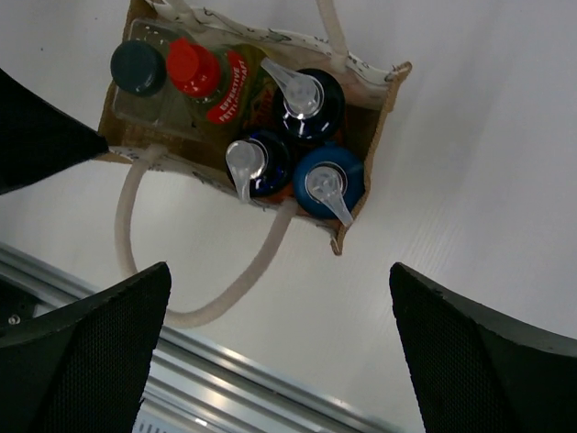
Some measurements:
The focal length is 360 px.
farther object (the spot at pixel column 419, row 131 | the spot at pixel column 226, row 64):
the spot at pixel column 419, row 131
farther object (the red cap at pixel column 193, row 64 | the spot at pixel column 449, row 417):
the red cap at pixel column 193, row 64
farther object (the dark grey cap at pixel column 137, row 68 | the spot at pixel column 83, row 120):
the spot at pixel column 83, row 120
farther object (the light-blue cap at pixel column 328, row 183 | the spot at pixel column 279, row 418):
the spot at pixel column 279, row 418
